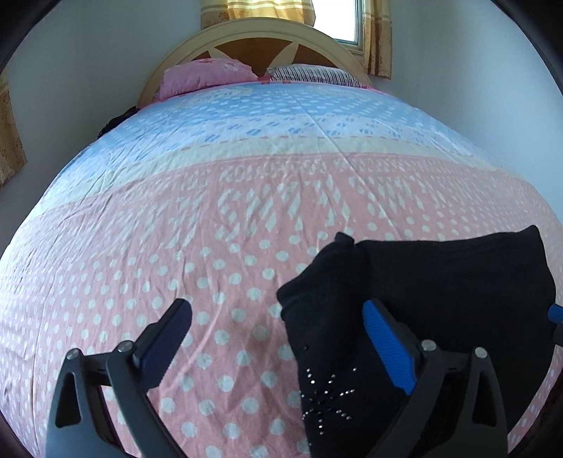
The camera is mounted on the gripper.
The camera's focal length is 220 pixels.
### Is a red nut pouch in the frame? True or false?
false

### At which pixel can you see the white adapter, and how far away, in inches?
I don't see any white adapter in this image.

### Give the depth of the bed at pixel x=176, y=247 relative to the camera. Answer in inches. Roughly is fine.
Estimated at 7 inches.

